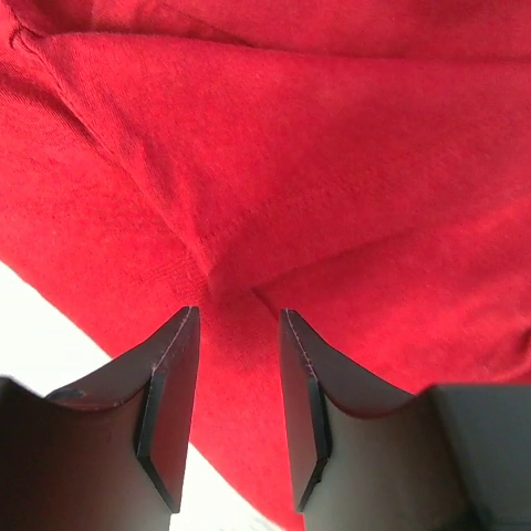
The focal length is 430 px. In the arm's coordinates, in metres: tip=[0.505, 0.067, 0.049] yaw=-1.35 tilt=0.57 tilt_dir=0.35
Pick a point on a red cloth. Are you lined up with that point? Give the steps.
Red cloth: at (374, 166)
Spot straight below the gripper: (242, 294)
Gap right in the picture ≈ 0.046 m
Gap up in the picture ≈ 0.050 m
Picture right, in the arm's axes = (cos(yaw), sin(yaw)) = (cos(-1.35), sin(-1.35)) = (0.219, -0.976)
Picture up, in the arm's axes = (-sin(yaw), cos(yaw)) = (0.976, 0.219)
Move = gap right × picture right + gap up × picture up = 0.046 × (0.219, -0.976) + 0.050 × (0.976, 0.219) = (0.059, -0.034) m
Goal = tip + move = (0.505, 0.067) + (0.059, -0.034) = (0.564, 0.033) m
Length of the move = √(0.059² + (-0.034)²) = 0.068 m
Lined up (within 0.02 m)? 0.068 ≥ 0.02, so no
